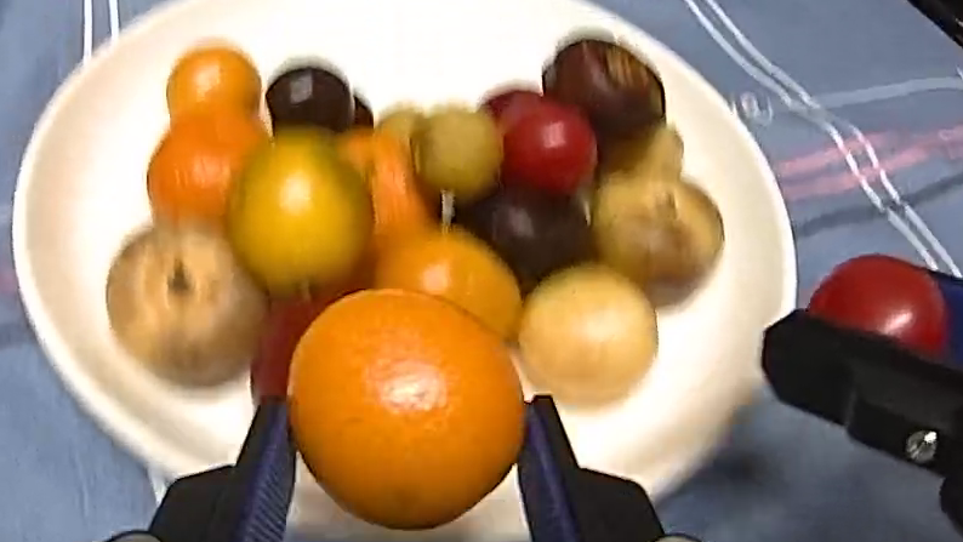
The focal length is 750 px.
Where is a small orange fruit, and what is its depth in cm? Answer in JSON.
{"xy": [405, 398], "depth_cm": 10.3}
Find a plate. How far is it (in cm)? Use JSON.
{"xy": [426, 32], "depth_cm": 31.6}
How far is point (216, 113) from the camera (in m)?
0.22
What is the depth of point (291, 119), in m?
0.23
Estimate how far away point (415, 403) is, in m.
0.10
